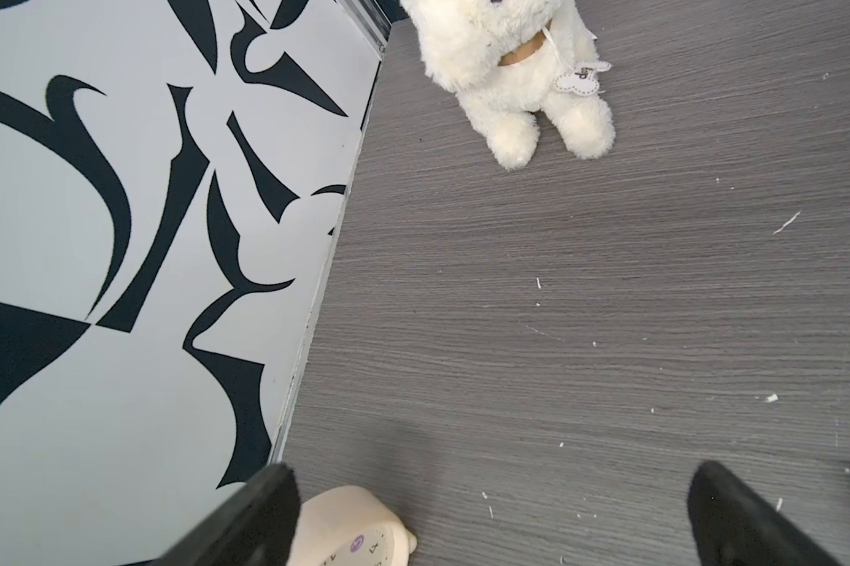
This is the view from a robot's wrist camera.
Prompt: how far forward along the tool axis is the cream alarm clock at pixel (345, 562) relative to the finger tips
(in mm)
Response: approx. 85mm

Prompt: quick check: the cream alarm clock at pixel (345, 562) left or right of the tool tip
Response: left

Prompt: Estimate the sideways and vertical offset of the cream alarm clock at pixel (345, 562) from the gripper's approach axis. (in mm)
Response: left: 87mm, then down: 187mm

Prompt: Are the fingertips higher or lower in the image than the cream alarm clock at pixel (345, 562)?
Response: higher

